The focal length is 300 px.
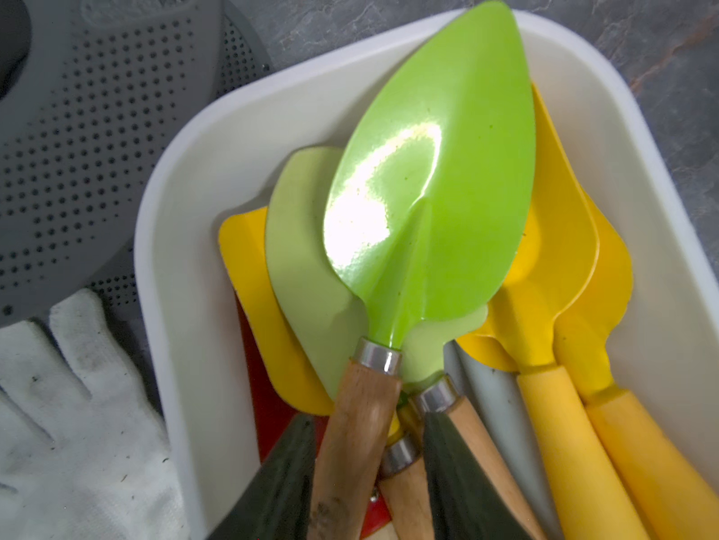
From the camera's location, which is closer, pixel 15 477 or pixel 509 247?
pixel 509 247

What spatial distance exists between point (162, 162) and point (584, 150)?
14.5 cm

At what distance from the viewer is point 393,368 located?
0.343 ft

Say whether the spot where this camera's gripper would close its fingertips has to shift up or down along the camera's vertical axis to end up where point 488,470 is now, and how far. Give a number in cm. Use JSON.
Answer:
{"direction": "down", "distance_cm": 1.8}

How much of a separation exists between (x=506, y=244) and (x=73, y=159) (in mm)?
154

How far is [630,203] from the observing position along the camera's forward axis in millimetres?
98

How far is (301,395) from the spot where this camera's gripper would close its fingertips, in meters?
0.03

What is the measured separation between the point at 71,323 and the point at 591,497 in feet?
0.76

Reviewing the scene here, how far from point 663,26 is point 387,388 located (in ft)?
0.75

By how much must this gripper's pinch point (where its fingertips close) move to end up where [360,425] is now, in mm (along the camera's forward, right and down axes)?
(3, -1, 0)

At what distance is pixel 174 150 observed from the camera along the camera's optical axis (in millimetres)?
96

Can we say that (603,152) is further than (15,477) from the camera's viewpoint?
No

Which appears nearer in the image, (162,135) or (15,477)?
(162,135)

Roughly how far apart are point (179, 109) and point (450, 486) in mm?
133

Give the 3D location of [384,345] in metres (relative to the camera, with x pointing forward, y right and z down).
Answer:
(0.106, 0.009, 0.025)

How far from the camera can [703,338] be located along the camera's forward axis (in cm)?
8.9

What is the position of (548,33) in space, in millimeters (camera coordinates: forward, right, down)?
(93, 60, -70)

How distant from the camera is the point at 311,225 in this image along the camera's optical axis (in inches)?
4.63

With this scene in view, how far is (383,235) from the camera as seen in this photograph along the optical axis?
0.11 meters

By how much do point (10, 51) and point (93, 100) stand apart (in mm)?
43

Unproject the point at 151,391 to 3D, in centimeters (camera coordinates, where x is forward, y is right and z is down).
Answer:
(16.2, -10.9, 5.9)

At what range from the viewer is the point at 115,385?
0.15 m

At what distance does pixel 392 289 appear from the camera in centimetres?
10.9

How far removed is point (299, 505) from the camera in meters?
0.08

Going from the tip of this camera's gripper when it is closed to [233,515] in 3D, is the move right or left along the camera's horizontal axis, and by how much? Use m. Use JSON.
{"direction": "left", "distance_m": 0.027}
